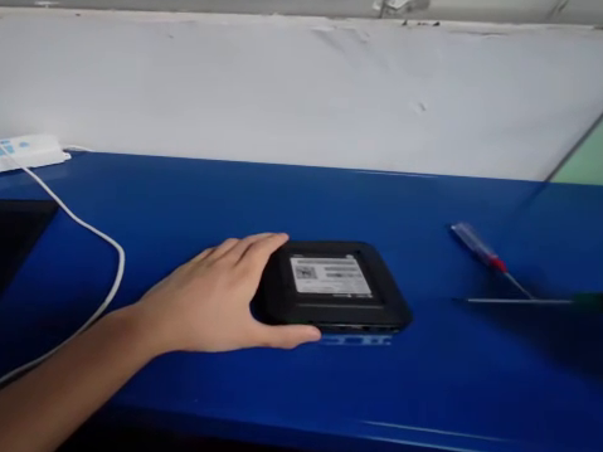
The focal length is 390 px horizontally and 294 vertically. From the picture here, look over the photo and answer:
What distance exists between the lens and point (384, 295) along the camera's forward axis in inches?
13.27

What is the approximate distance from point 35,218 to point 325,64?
0.396 metres

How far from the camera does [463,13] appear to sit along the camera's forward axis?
487 millimetres

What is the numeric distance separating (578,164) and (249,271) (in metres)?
0.513

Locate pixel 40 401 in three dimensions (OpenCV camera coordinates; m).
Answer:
(-0.148, 0.131, 0.214)

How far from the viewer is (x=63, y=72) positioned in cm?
42.3

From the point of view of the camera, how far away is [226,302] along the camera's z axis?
29.1 cm

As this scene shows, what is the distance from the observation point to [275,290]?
0.324 meters

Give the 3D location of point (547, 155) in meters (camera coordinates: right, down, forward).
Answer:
(0.310, -0.128, 0.589)

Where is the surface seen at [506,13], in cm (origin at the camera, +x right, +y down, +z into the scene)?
(24.3, -34.4, 50.5)

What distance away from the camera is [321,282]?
34.1cm

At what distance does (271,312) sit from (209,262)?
0.068 meters

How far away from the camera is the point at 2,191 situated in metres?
0.464

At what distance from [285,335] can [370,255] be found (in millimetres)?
130

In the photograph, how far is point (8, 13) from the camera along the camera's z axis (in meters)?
0.376

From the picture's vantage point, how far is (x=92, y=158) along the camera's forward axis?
1.666 feet
